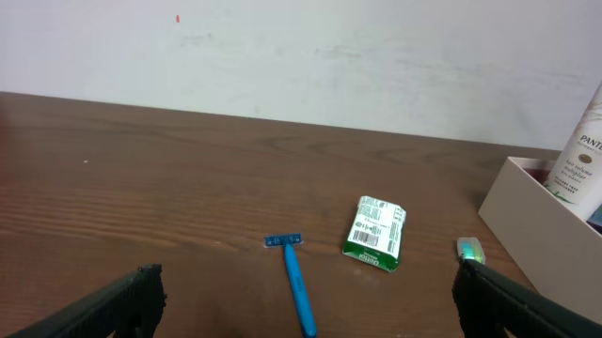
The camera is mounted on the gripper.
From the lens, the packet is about 329 mm away.
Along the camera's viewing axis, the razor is 273 mm out.
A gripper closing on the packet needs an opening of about 54 mm.
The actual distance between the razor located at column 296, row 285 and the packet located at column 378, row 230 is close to 110 mm.
